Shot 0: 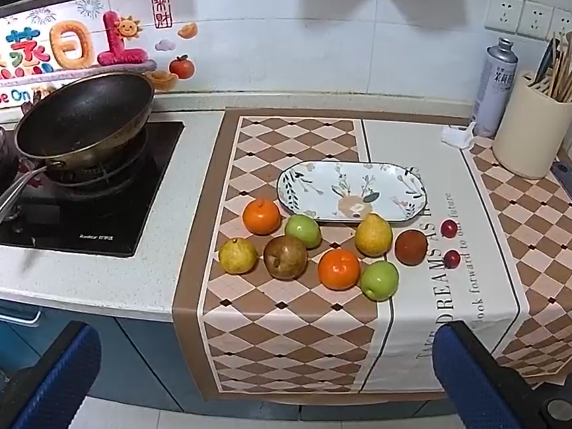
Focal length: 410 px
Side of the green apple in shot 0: right.
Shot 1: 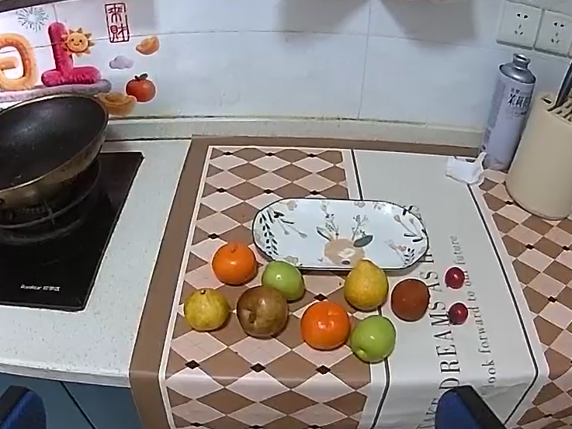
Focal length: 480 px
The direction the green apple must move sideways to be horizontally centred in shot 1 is left.
